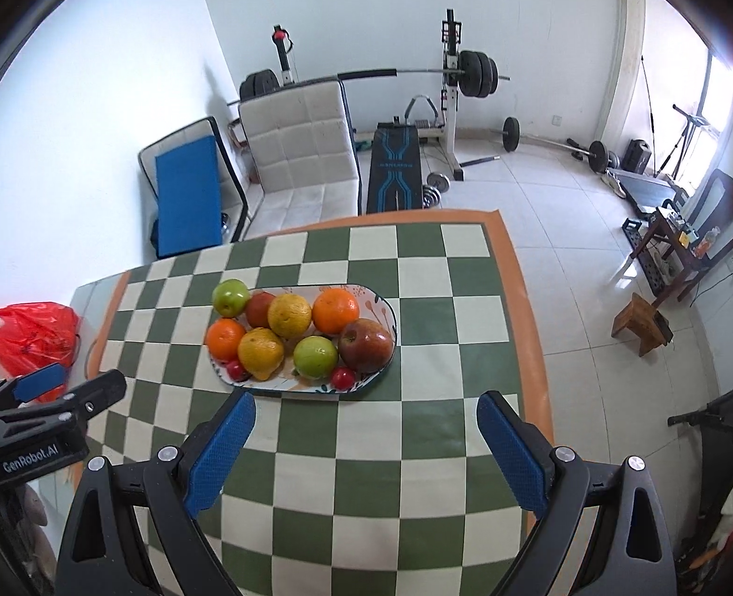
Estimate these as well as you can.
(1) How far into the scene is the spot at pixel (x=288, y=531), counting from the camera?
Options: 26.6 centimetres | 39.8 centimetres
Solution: 26.6 centimetres
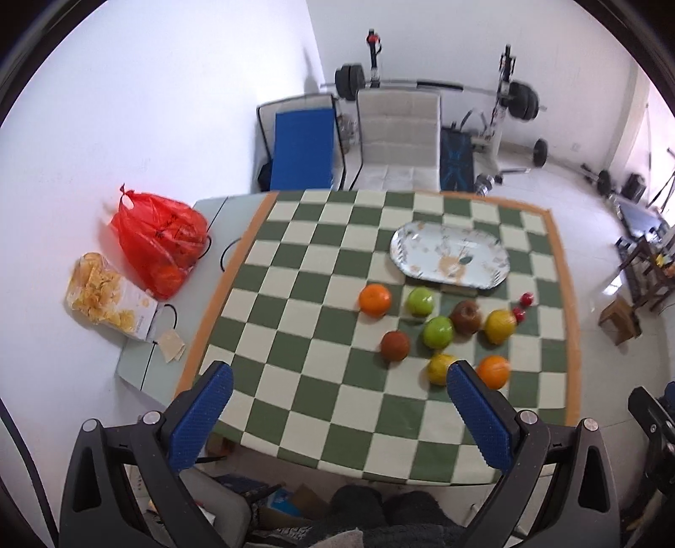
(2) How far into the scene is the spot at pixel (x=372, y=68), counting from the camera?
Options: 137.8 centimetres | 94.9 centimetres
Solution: 137.8 centimetres
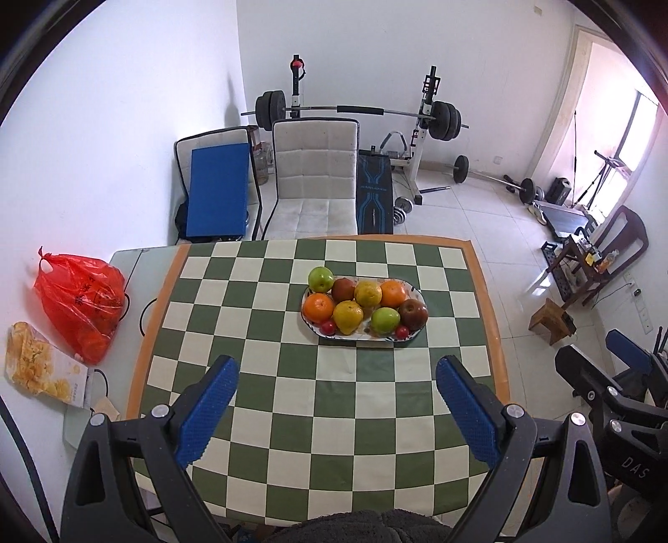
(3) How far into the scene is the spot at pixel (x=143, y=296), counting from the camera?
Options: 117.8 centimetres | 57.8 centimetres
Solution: 57.8 centimetres
